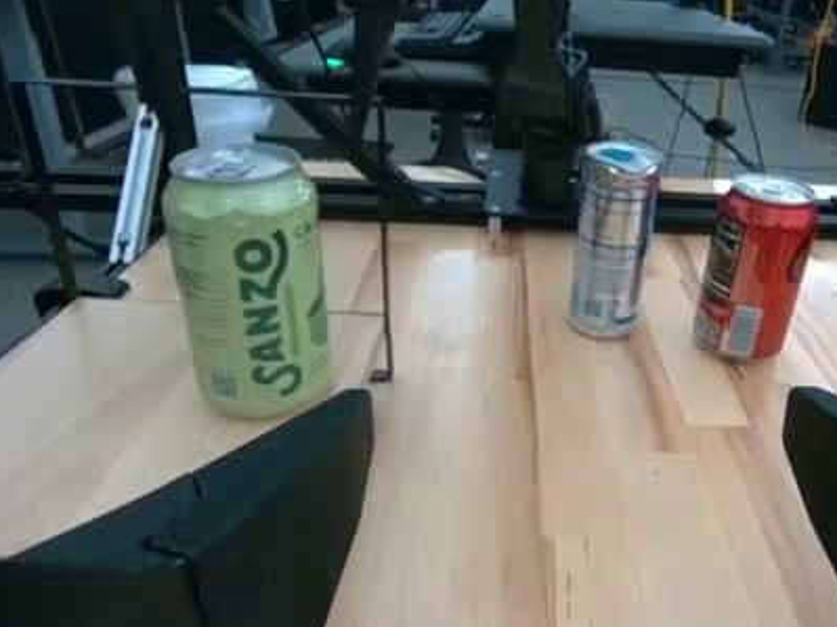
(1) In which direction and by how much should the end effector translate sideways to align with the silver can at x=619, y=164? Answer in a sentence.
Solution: The lateral move that lines the hand up with the silver can at x=619, y=164 is 2.1in right.
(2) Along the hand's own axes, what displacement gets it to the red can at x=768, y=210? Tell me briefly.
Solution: Move 5.7in right, 1.8in down and 13.0in forward.
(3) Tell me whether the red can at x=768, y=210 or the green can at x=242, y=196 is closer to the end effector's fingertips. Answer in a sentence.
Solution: Out of the red can at x=768, y=210 and the green can at x=242, y=196, the TCP is closer to the green can.
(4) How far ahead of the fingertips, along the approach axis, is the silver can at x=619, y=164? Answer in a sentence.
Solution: Ignoring sideways offset, the silver can at x=619, y=164 is ahead of the fingertips along the gripper's axis by 14.1in.
